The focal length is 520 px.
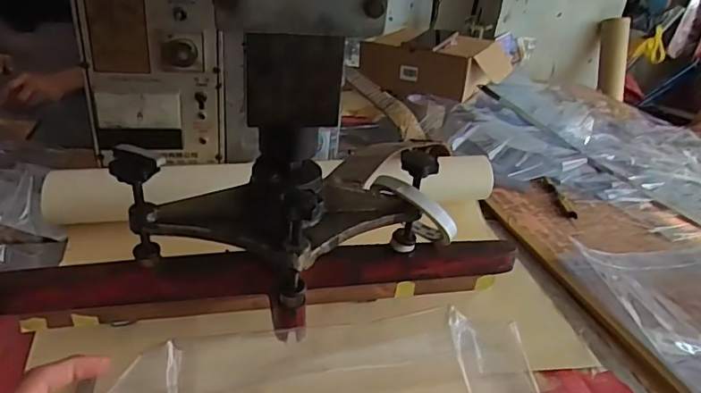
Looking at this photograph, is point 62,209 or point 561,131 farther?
point 561,131

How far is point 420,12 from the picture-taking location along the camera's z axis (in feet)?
5.52

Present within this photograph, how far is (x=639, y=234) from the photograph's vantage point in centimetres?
76.0

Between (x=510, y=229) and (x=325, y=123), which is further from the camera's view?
(x=510, y=229)

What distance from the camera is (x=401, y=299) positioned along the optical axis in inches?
23.08

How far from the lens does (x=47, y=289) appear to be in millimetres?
443

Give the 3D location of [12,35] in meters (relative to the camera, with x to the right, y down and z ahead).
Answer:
(-0.811, -0.388, 1.243)

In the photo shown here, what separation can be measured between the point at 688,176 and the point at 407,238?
2.339 ft

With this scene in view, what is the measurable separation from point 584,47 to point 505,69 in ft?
2.07

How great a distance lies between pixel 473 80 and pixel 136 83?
0.71 m

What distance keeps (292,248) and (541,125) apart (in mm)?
802

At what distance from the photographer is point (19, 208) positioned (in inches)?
22.80

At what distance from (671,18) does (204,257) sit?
6.271 feet

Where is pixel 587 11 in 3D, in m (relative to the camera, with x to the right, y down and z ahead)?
(0.736, -0.576, 1.605)

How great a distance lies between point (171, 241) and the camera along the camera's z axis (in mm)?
456

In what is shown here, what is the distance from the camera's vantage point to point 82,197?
0.64m

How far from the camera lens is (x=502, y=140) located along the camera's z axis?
0.97 metres

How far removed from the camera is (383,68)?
3.763ft

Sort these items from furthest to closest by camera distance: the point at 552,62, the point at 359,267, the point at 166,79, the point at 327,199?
the point at 552,62
the point at 166,79
the point at 359,267
the point at 327,199

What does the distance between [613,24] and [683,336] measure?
1.34 m

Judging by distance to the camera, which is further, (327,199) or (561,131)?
(561,131)

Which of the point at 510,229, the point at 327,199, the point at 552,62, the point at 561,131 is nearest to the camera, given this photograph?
the point at 327,199

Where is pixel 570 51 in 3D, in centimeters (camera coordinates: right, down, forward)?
(70.8, -46.7, 166.3)
